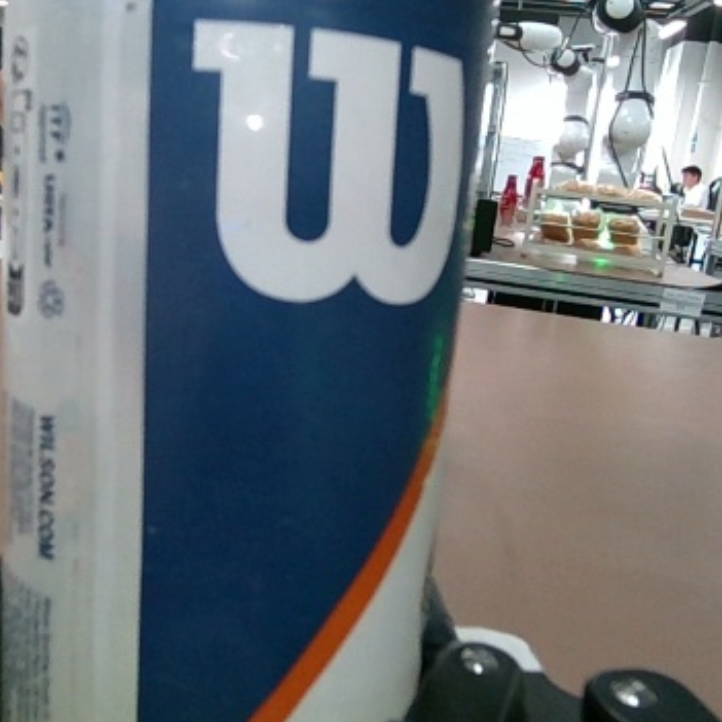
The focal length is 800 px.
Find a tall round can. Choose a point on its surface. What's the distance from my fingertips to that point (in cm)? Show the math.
Where the fingertips would meet: pixel (215, 606), depth ~ 16.4 cm
Tall round can: pixel (247, 29), depth ~ 7.4 cm
Forward = object depth - fingertip depth = 7.4 - 16.4 = -9.0 cm
Right of the fingertips ~ 0.9 cm
Down from the fingertips ~ -8.8 cm
Straight-line distance = sqrt(forward**2 + right**2 + down**2) = sqrt((-9.0)**2 + 0.9**2 + (-8.8)**2) = 12.6 cm
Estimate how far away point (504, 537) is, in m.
0.418
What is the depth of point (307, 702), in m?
0.087
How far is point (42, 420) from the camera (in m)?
0.085
